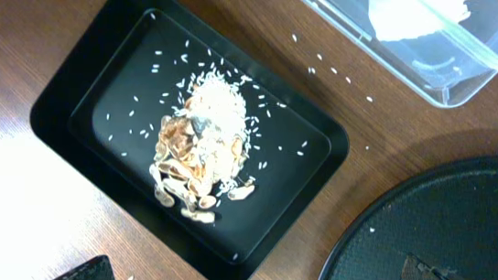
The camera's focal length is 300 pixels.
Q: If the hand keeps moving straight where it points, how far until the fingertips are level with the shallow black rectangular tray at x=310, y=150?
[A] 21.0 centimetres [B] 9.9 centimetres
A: A
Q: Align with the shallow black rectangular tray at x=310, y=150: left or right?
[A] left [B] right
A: B
